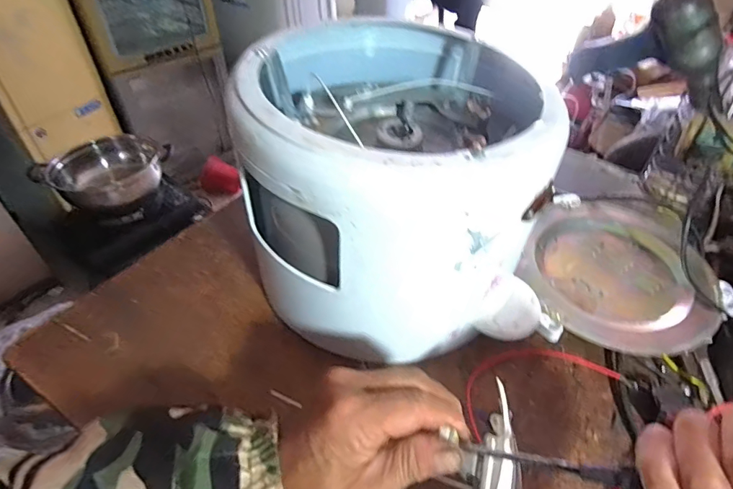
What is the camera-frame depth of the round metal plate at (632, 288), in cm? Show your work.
Edges: (539, 214), (710, 342)
Actual size across the line of sight: about 23.3 cm
Apparent size = sqrt((710 - 539)^2 + (342 - 214)^2) = 214 px
Focal length: about 430 px
Distance from the camera = focal length * actual size / apparent size = 430 * 23.3 / 214 = 46.8 cm
